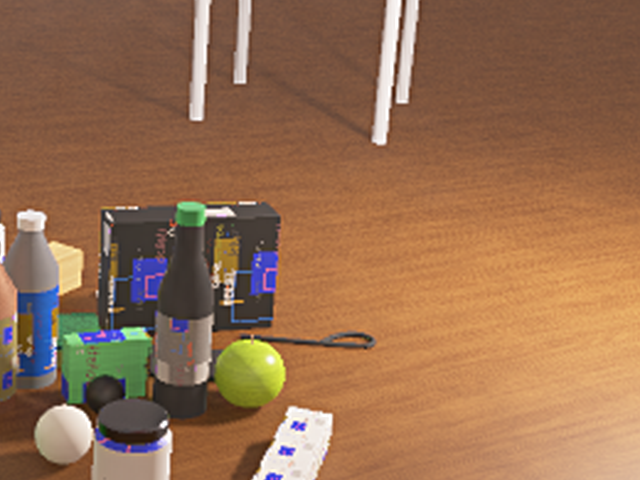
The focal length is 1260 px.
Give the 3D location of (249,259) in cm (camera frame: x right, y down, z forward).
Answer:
(-8.7, 2.4, 156.6)

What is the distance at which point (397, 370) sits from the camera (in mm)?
1528

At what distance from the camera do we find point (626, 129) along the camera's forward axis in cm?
282.2

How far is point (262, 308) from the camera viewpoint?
159.6 cm

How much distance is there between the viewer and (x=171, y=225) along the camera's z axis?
1509 millimetres

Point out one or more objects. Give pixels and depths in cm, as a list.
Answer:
- jar (131, 466): 111.4 cm

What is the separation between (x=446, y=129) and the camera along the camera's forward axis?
2686mm

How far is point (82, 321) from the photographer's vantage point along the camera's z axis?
1497 mm

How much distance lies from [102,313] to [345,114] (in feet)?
4.21

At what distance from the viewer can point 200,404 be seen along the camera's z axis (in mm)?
1365

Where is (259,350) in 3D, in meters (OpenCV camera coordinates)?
(-0.066, 0.120, 1.376)

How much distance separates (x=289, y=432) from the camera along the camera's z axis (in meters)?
1.28
